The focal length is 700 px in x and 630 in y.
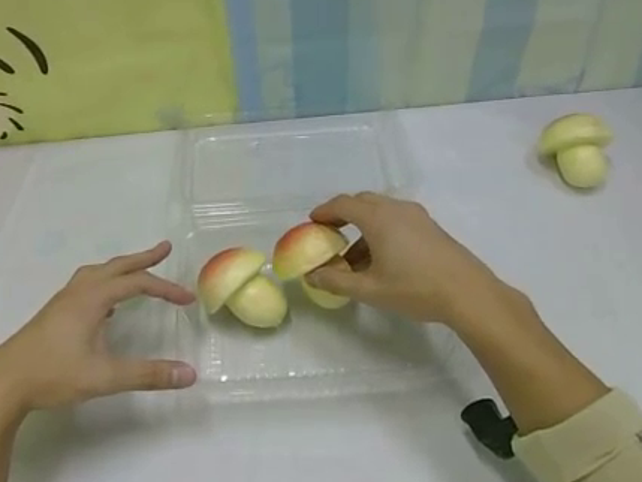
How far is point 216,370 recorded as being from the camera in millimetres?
572

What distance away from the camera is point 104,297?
1.607 ft

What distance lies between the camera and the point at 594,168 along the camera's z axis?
0.682 metres

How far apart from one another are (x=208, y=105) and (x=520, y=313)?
1.344 feet

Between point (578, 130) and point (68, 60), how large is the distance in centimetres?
48.4

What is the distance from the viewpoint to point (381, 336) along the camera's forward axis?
1.943ft

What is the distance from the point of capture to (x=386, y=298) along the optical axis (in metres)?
0.498

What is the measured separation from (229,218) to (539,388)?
1.055 ft

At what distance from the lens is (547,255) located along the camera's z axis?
24.99 inches

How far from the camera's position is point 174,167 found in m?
0.701

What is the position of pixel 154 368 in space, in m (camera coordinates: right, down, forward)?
(-0.111, 0.093, 0.481)

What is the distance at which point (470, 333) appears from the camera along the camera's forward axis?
1.511ft

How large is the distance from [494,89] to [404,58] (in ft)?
0.400

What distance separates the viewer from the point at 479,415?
0.523 meters

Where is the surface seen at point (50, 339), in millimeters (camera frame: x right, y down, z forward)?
(-177, 72, 463)

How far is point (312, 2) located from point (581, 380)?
1.327 ft

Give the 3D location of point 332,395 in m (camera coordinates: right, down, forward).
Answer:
(0.007, 0.126, 0.561)
